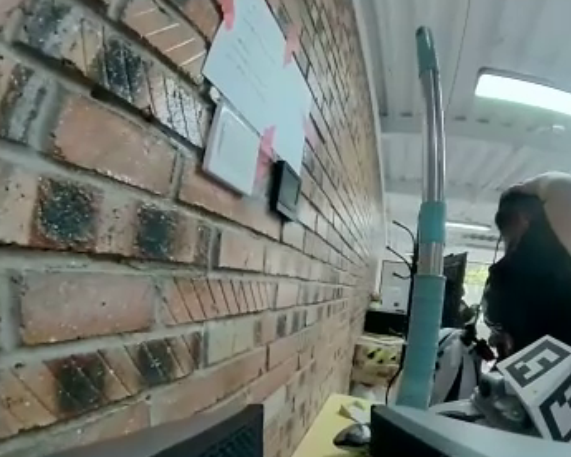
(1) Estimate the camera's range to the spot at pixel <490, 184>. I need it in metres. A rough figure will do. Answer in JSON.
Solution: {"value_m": 2.9}
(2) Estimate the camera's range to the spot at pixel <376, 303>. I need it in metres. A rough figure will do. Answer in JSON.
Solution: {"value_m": 2.5}
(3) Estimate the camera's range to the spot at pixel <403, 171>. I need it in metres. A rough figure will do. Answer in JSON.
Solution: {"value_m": 3.3}
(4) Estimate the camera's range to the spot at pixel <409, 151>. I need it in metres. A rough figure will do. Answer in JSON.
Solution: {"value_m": 2.8}
